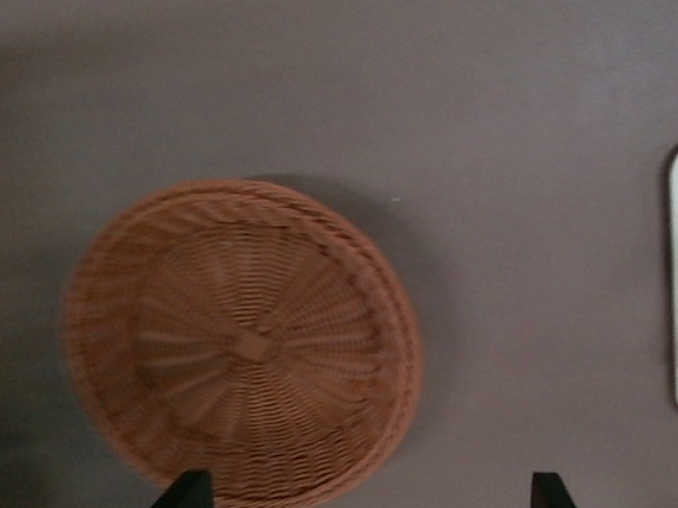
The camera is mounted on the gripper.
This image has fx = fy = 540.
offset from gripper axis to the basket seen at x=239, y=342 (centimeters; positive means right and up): (-14.3, -3.1)
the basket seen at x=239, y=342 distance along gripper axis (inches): 12.4
